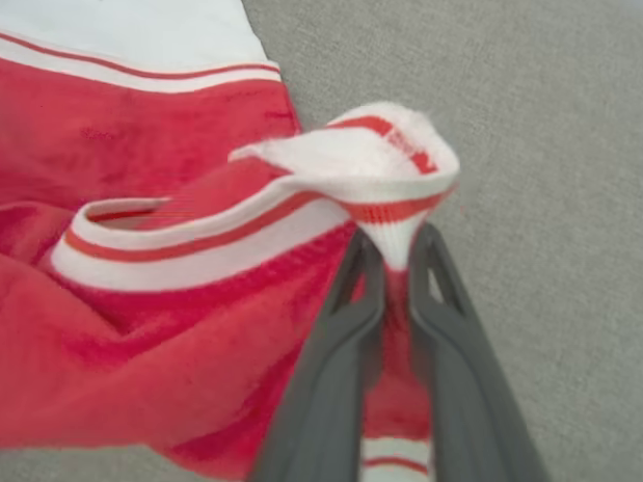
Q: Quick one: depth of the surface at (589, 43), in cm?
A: approx. 28.3 centimeters
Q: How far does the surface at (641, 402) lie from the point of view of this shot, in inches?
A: approx. 8.5 inches
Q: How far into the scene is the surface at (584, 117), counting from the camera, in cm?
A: approx. 26.1 centimeters
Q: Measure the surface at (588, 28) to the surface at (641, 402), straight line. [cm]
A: approx. 22.1 centimeters
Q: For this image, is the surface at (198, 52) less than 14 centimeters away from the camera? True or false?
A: false
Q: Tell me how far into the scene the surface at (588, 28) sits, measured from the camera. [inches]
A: approx. 11.4 inches
